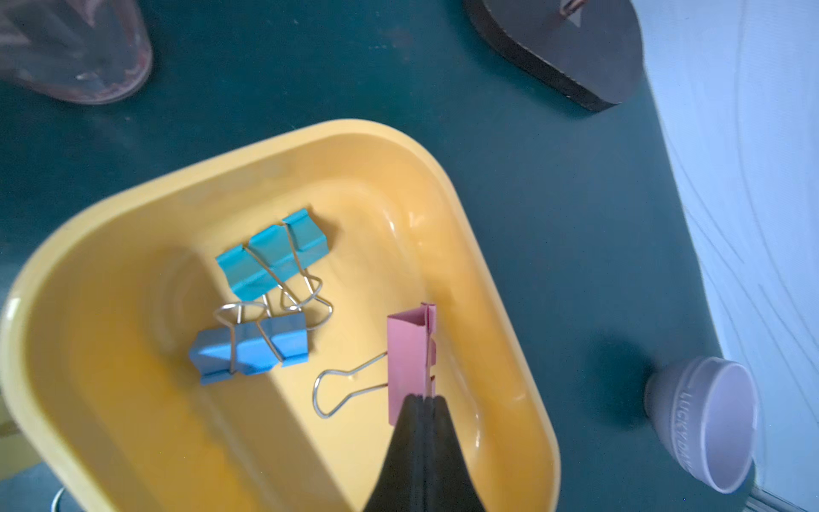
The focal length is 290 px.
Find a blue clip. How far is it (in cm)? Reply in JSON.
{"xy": [251, 281], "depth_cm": 14.8}
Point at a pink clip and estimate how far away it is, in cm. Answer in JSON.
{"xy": [416, 359], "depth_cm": 10.6}
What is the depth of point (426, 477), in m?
0.07
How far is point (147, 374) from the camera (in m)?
0.13
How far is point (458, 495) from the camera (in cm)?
6.0
